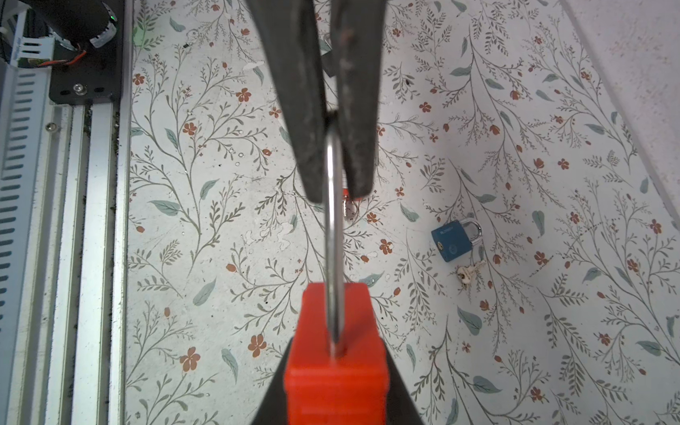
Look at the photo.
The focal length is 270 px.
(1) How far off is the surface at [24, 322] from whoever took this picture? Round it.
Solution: 26 centimeters.
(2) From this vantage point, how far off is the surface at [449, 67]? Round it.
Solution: 40 centimeters.
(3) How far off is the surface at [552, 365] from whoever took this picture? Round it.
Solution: 32 centimeters.
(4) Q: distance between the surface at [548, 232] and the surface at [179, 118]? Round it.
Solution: 49 centimeters.
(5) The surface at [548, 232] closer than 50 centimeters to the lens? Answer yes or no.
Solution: Yes.
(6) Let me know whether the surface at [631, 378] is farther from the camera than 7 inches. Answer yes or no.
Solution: Yes.
